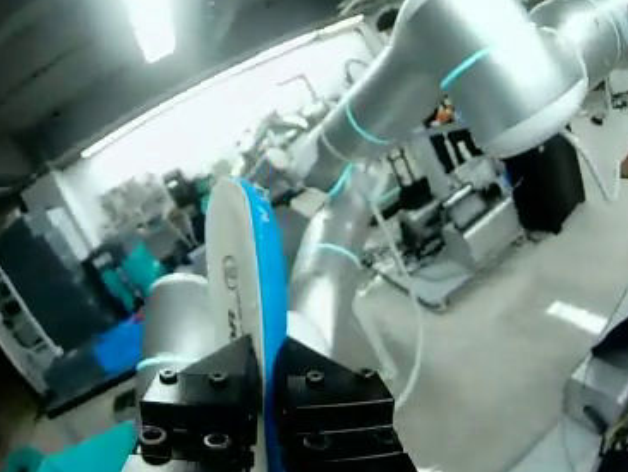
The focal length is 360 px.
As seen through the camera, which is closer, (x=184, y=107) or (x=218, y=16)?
(x=218, y=16)

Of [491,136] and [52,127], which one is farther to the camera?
[52,127]

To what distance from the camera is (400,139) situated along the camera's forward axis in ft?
1.51

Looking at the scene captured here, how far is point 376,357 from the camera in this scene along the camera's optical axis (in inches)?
65.85

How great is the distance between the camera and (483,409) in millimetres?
1185

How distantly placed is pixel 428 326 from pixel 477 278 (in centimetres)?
41.3

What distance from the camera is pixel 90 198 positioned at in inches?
184.06

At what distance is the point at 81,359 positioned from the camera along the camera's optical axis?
1284 millimetres

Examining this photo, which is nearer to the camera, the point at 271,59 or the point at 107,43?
the point at 107,43

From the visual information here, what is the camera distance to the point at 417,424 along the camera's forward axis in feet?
4.21

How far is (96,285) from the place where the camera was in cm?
167.8

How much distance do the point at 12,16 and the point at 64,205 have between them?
354.0 cm

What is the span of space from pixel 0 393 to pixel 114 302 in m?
3.04

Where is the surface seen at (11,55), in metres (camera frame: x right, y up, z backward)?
(-2.601, 1.558, -2.036)

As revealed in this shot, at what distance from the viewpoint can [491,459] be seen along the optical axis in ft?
3.17

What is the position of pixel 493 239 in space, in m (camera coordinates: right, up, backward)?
(0.997, -0.033, -1.840)

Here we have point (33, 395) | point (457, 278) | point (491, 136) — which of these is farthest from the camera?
point (33, 395)

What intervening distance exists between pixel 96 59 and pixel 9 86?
1.07m

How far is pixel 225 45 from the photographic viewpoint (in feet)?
14.48

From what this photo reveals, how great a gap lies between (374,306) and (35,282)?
193.1cm

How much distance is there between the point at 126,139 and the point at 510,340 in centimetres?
521.2

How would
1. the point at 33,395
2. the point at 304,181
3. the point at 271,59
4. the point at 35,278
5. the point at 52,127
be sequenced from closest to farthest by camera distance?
1. the point at 304,181
2. the point at 35,278
3. the point at 33,395
4. the point at 52,127
5. the point at 271,59

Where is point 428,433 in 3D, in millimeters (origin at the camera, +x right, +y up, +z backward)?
(465, -767, -1219)
